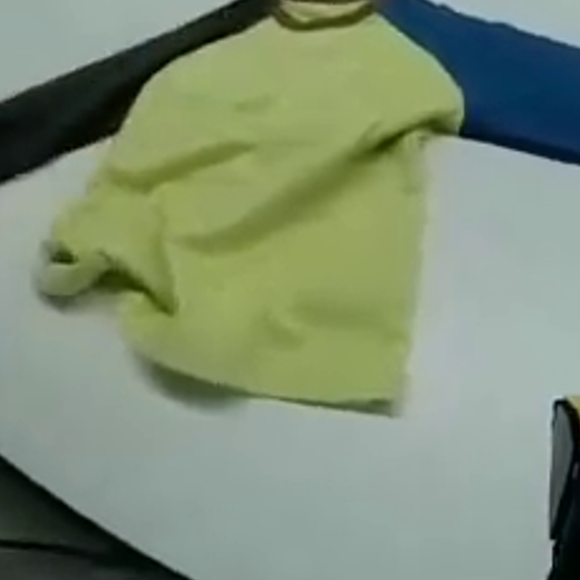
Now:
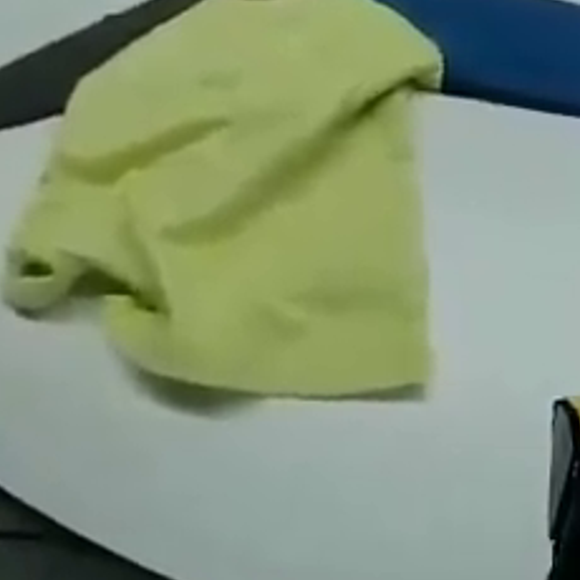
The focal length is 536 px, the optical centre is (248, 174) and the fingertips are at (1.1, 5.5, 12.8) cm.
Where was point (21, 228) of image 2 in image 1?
[61, 225]
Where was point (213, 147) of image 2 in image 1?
[240, 167]
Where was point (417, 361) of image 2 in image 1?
[393, 382]
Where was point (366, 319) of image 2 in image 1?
[358, 336]
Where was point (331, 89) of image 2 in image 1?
[354, 124]
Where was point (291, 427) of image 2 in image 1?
[282, 428]
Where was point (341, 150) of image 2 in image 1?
[356, 180]
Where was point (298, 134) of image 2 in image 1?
[317, 163]
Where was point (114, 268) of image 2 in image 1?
[136, 268]
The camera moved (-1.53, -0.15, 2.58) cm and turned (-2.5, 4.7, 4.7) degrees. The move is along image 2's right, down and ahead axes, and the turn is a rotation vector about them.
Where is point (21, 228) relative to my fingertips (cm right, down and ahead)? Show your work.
In image 1: (61, 225)
Lens distortion: too large to triangulate
Estimated depth ≈ 32.8 cm
Right of the camera ≈ -14.9 cm
Down from the camera ≈ 3.5 cm
Offset = (right, down, depth) - fingertips = (-14.9, 3.5, 32.8) - (1.1, 5.5, 12.8) = (-16.0, -2.0, 20.0) cm
Between the fingers? no
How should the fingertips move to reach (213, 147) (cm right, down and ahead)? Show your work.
In image 1: (240, 167)
Lens distortion: small
With the camera's turn undone = (240, 167) rotated by (2.5, -4.7, -4.7) degrees = (194, 146)
Disparity in x = 194 - 213 = -19 px
Pixels from centre = 194 - 248 = -54 px
Depth = (focal length · move right - pixels from centre · move ahead) / disparity = (536 · (-1.53) - (-54) · 2.58) / (-19) = (-820.08 - (-139.32)) / (-19) = -680.76 / (-19) = 35.8 cm
Right of the camera = (x - centre x) · depth / focal length = (213 - 248) · 35.8 / 536 = -2.3 cm
Down from the camera = (y - centre y) · depth / focal length = (147 - 174) · 35.8 / 536 = -1.8 cm
Offset = (right, down, depth) - fingertips = (-2.3, -1.8, 35.8) - (1.1, 5.5, 12.8) = (-3.4, -7.3, 23.0) cm
Between the fingers? no
